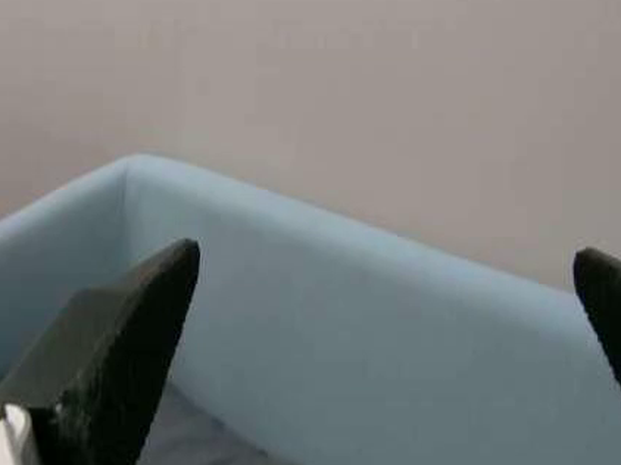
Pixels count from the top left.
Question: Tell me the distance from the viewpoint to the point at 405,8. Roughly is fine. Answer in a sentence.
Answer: In this image, the depth of the point at 405,8 is roughly 61 cm.

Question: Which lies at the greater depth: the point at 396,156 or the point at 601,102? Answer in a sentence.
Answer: Of the point at 396,156 and the point at 601,102, the one sitting further away is the point at 396,156.

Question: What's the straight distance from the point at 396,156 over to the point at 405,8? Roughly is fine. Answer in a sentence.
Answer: The estimated distance from the point at 405,8 to the point at 396,156 is 14 cm.

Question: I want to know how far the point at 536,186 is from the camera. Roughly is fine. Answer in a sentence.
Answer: The camera is separated from the point at 536,186 by 52 cm.

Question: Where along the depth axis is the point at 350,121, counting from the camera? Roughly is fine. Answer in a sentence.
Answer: The picture puts the point at 350,121 at a depth of 66 cm.

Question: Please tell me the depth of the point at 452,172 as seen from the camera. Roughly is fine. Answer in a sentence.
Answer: The estimated depth of the point at 452,172 from the camera is 58 cm.

